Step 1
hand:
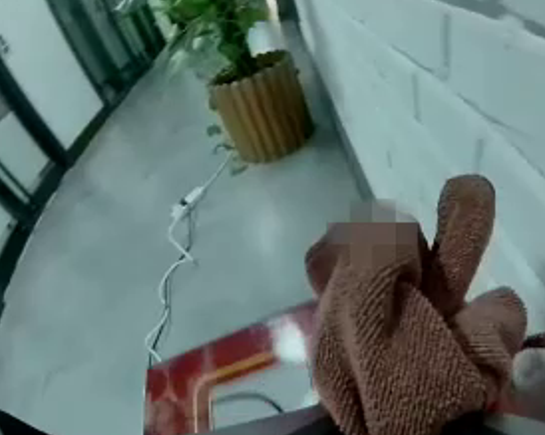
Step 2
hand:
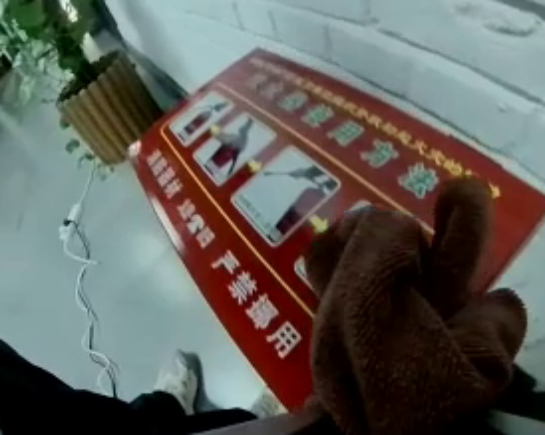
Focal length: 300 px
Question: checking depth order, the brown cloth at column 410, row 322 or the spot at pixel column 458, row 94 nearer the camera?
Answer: brown cloth at column 410, row 322

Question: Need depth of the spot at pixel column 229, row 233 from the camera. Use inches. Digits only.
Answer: 8.2

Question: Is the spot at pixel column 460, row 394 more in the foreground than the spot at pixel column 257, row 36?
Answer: Yes.

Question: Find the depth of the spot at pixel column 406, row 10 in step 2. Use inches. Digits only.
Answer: 8.1

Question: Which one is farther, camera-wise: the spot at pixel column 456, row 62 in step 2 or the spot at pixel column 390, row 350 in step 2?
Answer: spot at pixel column 456, row 62 in step 2

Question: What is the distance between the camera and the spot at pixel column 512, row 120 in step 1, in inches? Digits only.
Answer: 4.4

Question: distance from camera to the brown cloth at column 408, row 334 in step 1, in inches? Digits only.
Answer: 3.0

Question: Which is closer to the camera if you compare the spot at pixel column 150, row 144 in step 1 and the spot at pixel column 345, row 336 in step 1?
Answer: spot at pixel column 345, row 336 in step 1

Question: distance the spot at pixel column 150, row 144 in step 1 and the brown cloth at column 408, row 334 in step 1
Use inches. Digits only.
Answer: 100.6

